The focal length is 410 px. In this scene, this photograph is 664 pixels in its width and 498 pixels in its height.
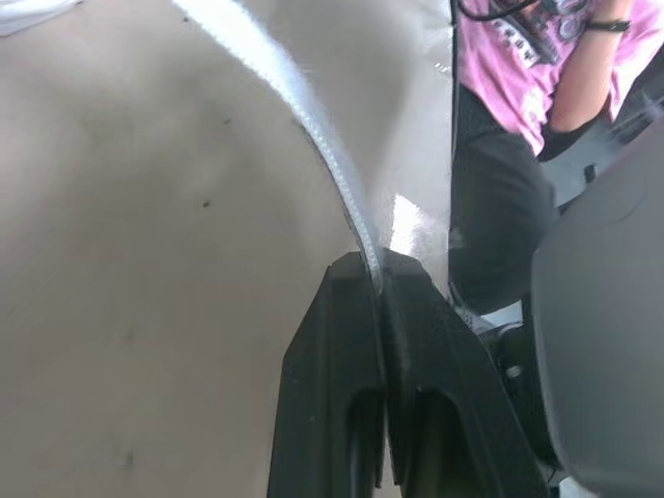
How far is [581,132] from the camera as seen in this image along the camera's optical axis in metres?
0.86

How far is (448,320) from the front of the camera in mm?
69

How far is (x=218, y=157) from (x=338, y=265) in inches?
2.92

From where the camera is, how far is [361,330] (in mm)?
67

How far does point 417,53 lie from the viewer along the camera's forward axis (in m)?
0.28

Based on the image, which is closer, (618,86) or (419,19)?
(419,19)

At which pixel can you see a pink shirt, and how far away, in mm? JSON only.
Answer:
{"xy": [529, 53], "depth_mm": 799}

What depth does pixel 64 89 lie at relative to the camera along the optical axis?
0.12 m

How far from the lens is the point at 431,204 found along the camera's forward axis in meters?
0.19

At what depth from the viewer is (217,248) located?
118 millimetres

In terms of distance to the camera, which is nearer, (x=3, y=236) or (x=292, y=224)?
(x=3, y=236)

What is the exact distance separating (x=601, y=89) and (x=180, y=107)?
3.058 feet

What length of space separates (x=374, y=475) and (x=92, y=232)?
0.281 ft

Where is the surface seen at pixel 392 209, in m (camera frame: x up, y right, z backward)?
(0.016, 0.025, -0.175)

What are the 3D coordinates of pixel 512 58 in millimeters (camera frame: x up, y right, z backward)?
(366, 347, -802)

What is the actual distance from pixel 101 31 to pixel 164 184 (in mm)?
63

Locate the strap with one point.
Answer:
[310,115]

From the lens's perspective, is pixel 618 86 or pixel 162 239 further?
pixel 618 86

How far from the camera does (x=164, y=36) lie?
0.15 metres
